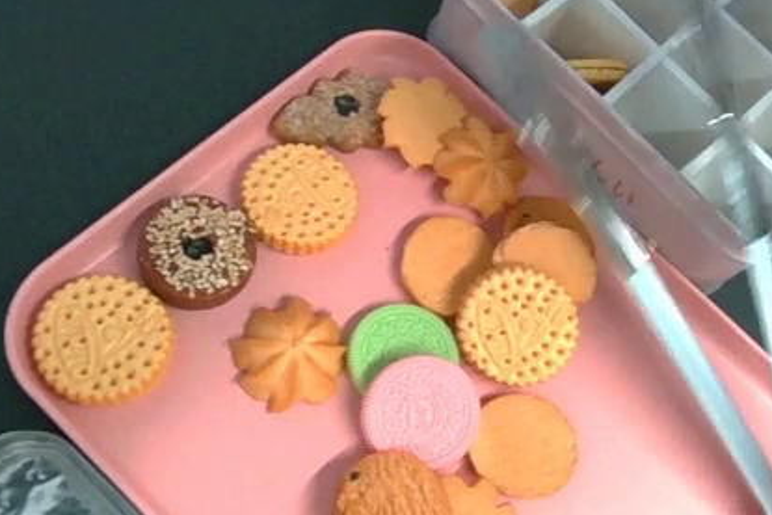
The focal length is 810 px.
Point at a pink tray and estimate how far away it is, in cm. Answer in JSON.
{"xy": [226, 467], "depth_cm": 29.2}
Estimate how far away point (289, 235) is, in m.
0.317
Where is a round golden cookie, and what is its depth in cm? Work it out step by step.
Location: (99, 324)
Edges: (30, 340), (175, 340)
Span in the image = 175 − 30 = 145 px
Physical span ≈ 5.0 cm
Distance = focal length × physical span ÷ span in the image = 810 × 5.0 ÷ 145 = 27.9 cm
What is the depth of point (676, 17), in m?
0.368
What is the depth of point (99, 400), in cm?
28.1
